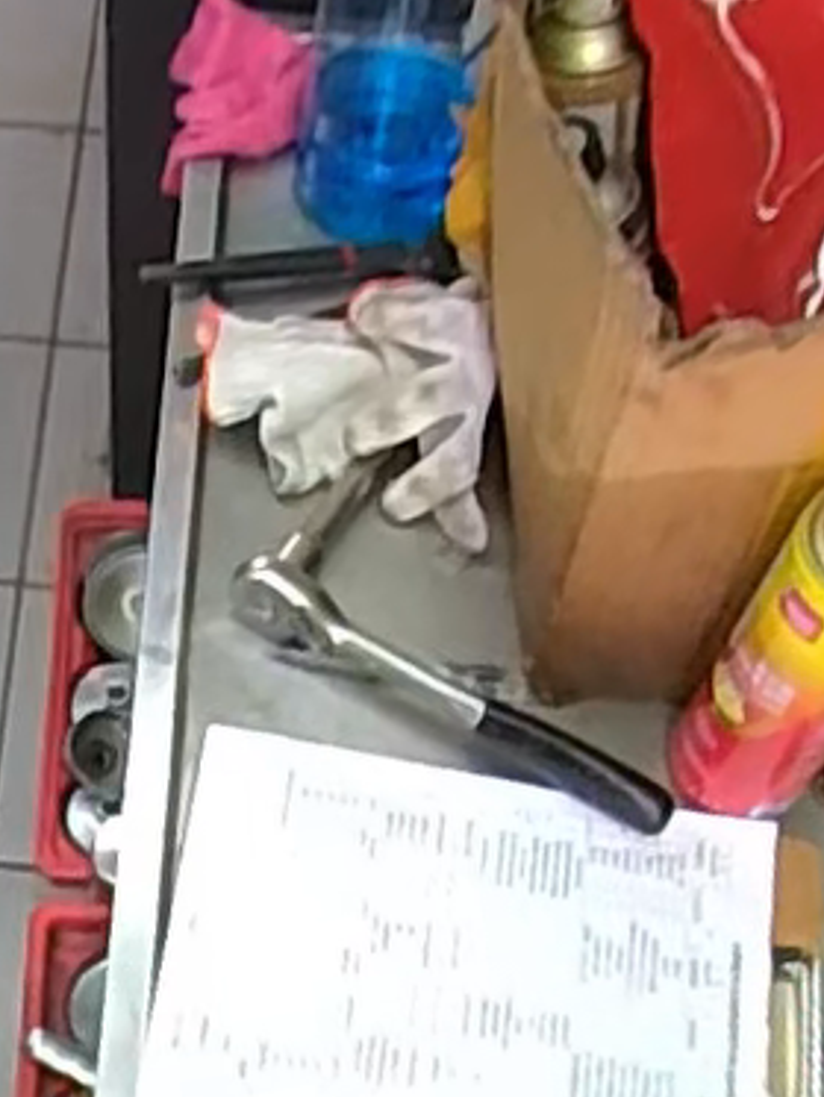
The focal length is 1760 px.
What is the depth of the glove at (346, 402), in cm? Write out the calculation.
Opposite edges: (201, 391), (496, 391)
Actual size ≈ 16.1 cm
Apparent size = 496 - 201 = 295 px
Distance from the camera = focal length * actual size / apparent size = 1760 * 16.1 / 295 = 96.1 cm
